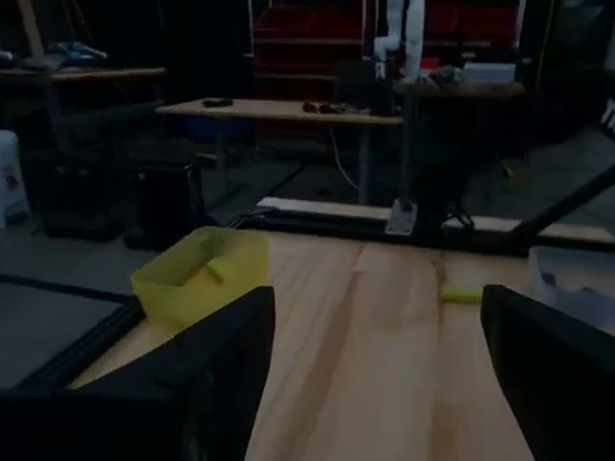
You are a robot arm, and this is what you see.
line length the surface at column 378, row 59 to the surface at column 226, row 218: 4.7 feet
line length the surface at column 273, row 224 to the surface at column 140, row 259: 6.2 feet
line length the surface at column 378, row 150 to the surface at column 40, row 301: 7.3 feet
